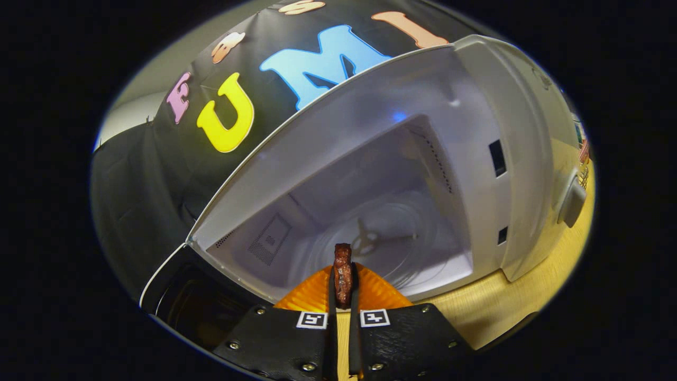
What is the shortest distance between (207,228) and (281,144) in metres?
0.128

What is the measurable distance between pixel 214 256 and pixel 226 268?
0.84 inches

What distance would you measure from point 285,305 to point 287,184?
7.8cm

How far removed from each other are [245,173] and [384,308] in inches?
4.69

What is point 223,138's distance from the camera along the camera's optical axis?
493mm

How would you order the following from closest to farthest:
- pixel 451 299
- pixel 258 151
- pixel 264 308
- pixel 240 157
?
pixel 264 308 < pixel 258 151 < pixel 451 299 < pixel 240 157

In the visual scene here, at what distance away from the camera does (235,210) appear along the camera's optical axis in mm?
109

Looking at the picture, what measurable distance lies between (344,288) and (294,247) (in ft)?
0.809

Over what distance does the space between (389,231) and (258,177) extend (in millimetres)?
211

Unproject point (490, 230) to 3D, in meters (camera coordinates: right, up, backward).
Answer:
(0.098, -0.025, -0.083)

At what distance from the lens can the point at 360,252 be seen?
24.9cm

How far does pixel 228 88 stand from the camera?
400 mm

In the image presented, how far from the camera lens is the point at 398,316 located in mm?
58

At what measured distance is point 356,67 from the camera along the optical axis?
13.77 inches

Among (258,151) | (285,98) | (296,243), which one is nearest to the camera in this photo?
(258,151)

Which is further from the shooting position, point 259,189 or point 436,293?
point 436,293

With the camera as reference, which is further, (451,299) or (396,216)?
(396,216)

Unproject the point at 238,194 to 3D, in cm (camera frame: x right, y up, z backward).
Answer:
(-7.1, 0.2, -10.2)

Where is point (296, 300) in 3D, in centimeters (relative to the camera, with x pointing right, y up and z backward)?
(-2.7, -6.8, -8.0)

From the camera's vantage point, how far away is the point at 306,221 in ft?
1.226

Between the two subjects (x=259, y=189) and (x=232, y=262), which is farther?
(x=232, y=262)

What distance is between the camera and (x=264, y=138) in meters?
0.483

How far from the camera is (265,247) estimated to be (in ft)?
0.828
